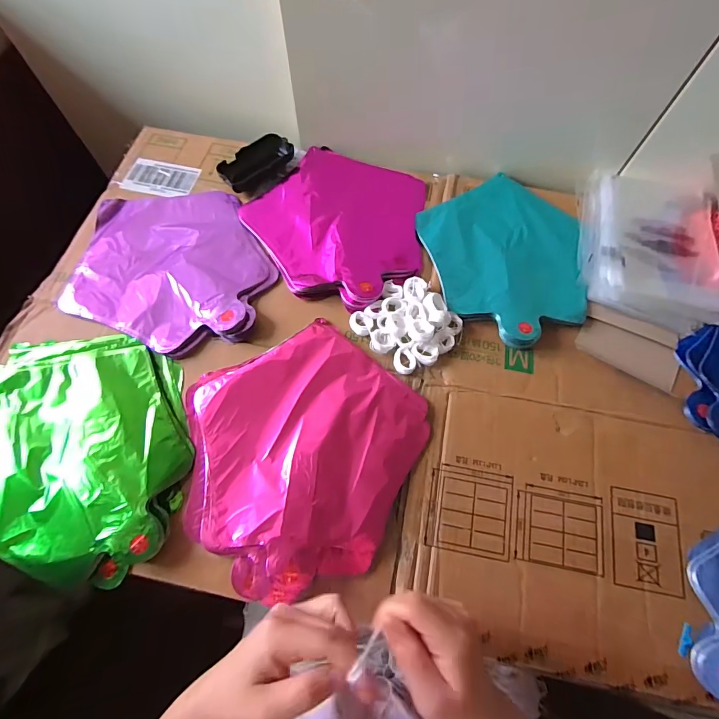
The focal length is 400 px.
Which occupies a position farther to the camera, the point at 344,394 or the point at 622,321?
the point at 622,321

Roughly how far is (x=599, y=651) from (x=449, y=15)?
31.00 inches

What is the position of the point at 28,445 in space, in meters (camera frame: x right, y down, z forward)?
(-0.345, 0.090, 0.419)

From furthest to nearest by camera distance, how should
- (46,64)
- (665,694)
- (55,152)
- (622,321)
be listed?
1. (55,152)
2. (46,64)
3. (622,321)
4. (665,694)

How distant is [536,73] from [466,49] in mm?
108

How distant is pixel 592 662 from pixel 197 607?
4.540ft

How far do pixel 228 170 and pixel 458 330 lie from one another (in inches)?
15.41

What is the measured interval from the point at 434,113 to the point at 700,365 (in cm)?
51.3

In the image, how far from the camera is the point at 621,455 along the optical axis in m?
0.43

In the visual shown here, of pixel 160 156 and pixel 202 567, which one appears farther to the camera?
pixel 160 156

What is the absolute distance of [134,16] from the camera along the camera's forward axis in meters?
0.67

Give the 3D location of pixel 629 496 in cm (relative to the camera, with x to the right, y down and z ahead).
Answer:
(27.9, 14.2, 41.5)

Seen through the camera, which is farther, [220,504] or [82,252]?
[82,252]

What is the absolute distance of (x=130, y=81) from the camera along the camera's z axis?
0.72 metres

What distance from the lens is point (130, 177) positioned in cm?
59.0

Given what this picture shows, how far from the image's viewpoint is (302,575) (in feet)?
1.19

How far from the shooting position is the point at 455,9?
0.56 meters

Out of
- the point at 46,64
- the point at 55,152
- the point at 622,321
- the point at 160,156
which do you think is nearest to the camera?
the point at 622,321

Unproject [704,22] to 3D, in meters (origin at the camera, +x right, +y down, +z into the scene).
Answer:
(0.381, -0.373, 0.445)

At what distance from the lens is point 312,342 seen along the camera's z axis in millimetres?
462

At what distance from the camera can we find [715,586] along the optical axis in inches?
14.67

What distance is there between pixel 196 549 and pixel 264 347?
0.22 meters

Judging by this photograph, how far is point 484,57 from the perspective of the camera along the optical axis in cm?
58.5
